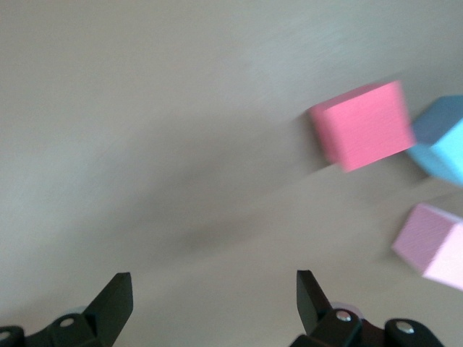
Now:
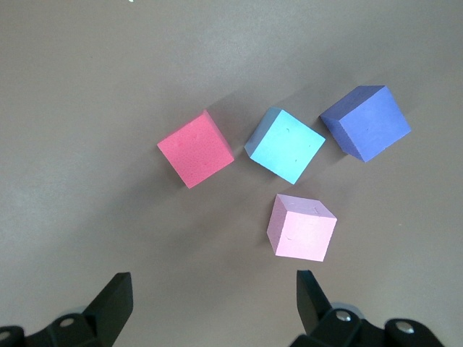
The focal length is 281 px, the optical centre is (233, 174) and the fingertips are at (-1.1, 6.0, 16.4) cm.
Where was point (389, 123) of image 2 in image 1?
out of view
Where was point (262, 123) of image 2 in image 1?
[437, 112]
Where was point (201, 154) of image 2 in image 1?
[375, 131]
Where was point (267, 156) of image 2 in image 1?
[453, 149]
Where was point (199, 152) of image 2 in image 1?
[373, 129]
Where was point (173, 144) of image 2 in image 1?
[347, 113]
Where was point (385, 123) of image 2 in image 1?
out of view
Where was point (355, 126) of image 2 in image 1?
out of view
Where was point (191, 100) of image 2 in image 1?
[351, 70]
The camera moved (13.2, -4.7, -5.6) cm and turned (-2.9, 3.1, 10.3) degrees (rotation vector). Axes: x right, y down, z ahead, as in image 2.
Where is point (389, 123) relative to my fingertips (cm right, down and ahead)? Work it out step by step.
Same point in image 1: out of view, so can't triangulate
Depth by eye: about 29.5 cm
Right of the camera: about 16.6 cm
Down from the camera: about -5.4 cm
From the fingertips = (right, down, depth) - fingertips = (16.6, -5.4, 29.5) - (-1.1, 6.0, 16.4) = (17.7, -11.4, 13.1) cm
Between the fingers? no
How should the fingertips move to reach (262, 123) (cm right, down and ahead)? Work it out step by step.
Same point in image 1: (437, 112)
Lens distortion: small
Corrected for the turn = (437, 112) rotated by (2.9, -3.1, -10.3) degrees = (403, 66)
Shift in x = 403 - 262 = 141 px
Pixels from centre = 403 - 233 = 170 px
Depth = (focal length * move right - pixels from centre * move ahead) / shift = (281 * 13.2 - 170 * (-5.6)) / 141 = (3709.2 - (-952)) / 141 = 4661.2 / 141 = 33.1 cm
Right of the camera = (x - centre x) * depth / focal length = (262 - 233) * 33.1 / 281 = 3.4 cm
Down from the camera = (y - centre y) * depth / focal length = (123 - 174) * 33.1 / 281 = -6.0 cm
From the fingertips = (right, down, depth) - fingertips = (3.4, -6.0, 33.1) - (-1.1, 6.0, 16.4) = (4.5, -12.0, 16.7) cm
Between the fingers? no
